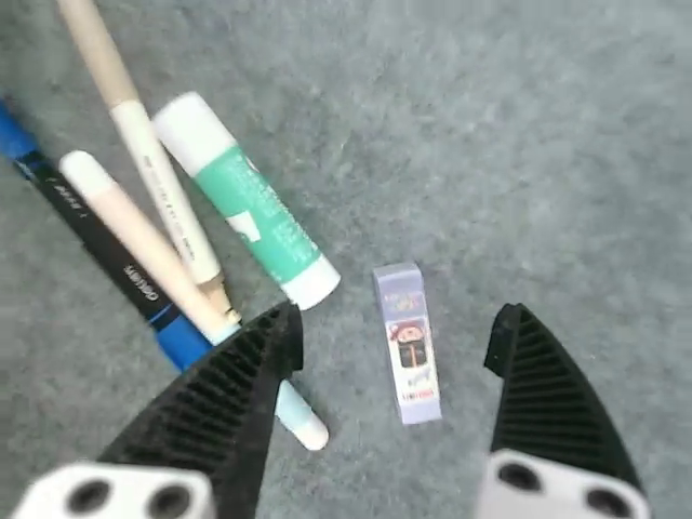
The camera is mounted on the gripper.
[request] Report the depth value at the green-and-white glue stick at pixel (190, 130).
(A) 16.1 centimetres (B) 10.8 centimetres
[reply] (A) 16.1 centimetres
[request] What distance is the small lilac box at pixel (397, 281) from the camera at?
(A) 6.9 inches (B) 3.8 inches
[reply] (A) 6.9 inches
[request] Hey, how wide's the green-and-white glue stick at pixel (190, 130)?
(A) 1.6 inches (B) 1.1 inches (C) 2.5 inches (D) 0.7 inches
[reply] (D) 0.7 inches
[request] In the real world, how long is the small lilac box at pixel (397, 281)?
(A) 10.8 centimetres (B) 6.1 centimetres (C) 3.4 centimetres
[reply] (B) 6.1 centimetres
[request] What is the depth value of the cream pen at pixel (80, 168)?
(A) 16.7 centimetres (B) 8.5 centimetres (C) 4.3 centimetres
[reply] (A) 16.7 centimetres
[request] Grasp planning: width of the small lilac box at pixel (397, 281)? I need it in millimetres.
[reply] 16 millimetres
